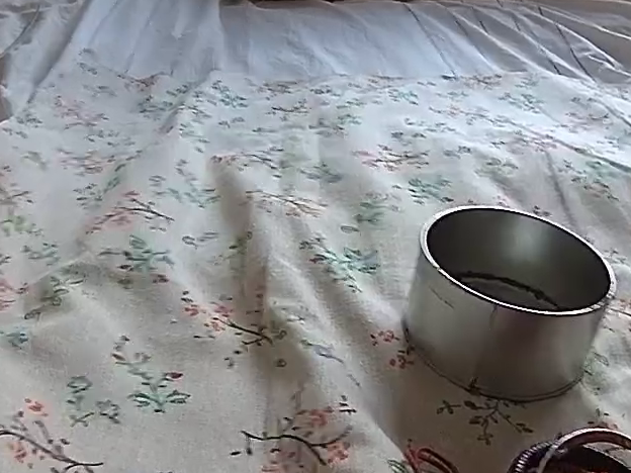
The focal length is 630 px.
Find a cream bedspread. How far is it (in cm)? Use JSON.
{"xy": [147, 374], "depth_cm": 29.2}
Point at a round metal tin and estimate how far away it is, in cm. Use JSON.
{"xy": [506, 313], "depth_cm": 25.4}
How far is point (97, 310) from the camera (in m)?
0.308
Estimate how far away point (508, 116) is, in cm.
54.0
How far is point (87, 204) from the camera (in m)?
0.418
